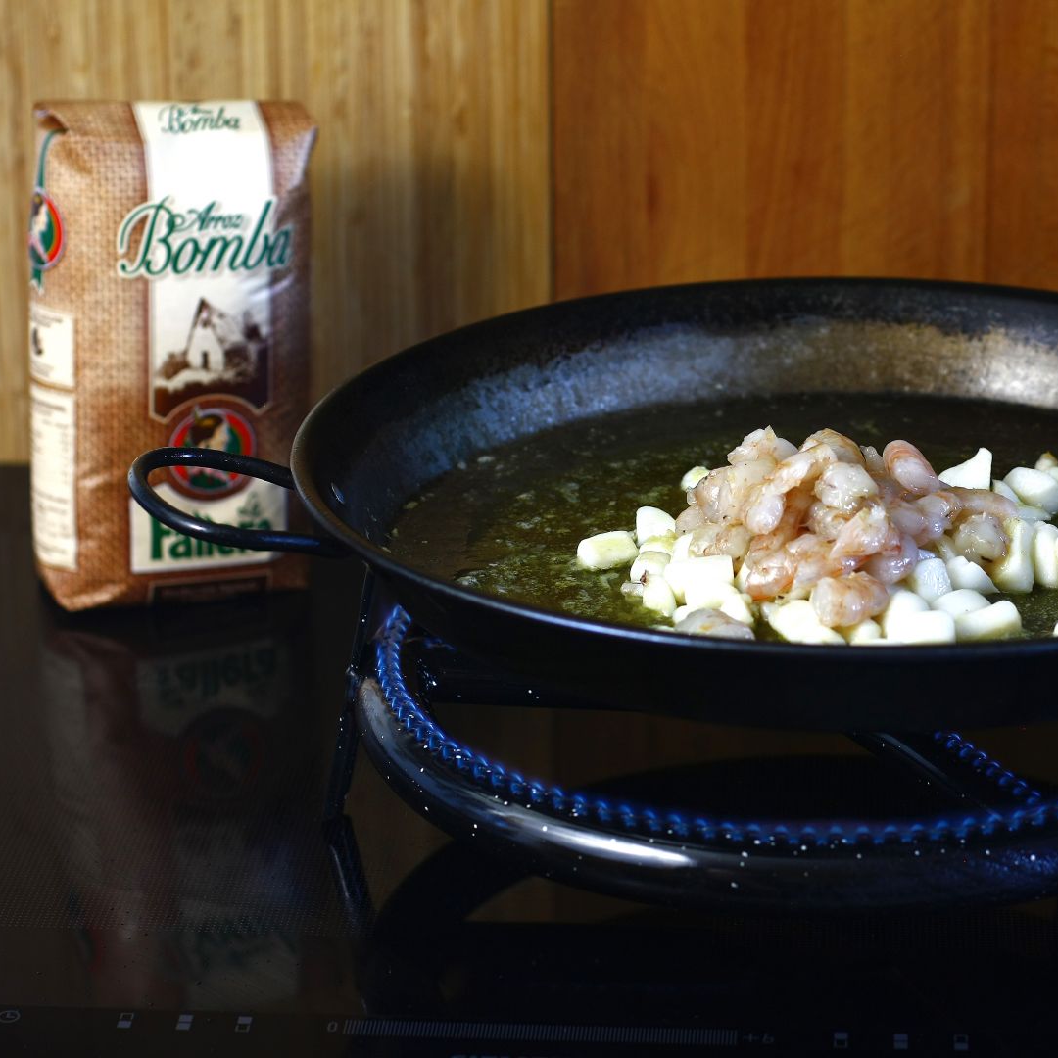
From the burlap-print bag at (165, 338), how far is the paella pan rim at (814, 650) in inches? No need to be exact. Leave out the unit.
Answer: 15
How far is the pile of shrimp from where the picture was taken in inches? No need to be exact. Leave out the unit.
Answer: 32
Is the distance from the camera to the paella pan rim smaller than the distance from the camera to the burlap-print bag? (Y/N)
Answer: Y
Camera distance of pixel (223, 907) in inches? No need to be exact. Leave out the unit.
Answer: 32
Please tell me the depth of pixel (331, 282) as seen from the camera. (Unit: inches) No need to be exact. Leave out the unit.
Answer: 43
Length of the straight line joining pixel (899, 236) and the pile of shrimp at (835, 519) in inches? No need to be exact. Leave out the unit.
Answer: 12
Please tell me the depth of pixel (601, 366) as seen from the camera. (Unit: inches) No need to be exact. Leave out the unit.
Answer: 38
Tell me the distance between the camera and pixel (899, 236). (Unit: inches) No need to be exact. Leave out the unit.
Answer: 42
